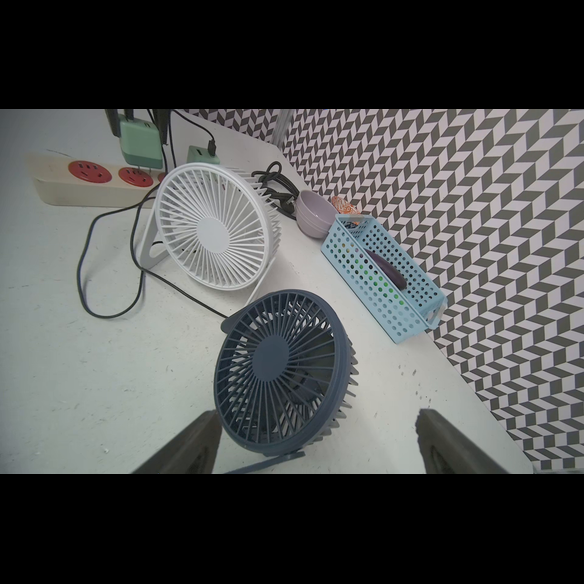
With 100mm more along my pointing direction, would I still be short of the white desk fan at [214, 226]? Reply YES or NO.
YES

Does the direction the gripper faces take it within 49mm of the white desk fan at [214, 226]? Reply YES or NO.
NO

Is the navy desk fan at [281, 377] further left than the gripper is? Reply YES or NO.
YES

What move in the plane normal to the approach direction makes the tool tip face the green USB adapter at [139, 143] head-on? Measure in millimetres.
left by 220 and up by 137

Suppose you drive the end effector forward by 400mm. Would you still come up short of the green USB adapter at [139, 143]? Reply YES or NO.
NO

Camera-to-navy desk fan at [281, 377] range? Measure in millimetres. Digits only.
153

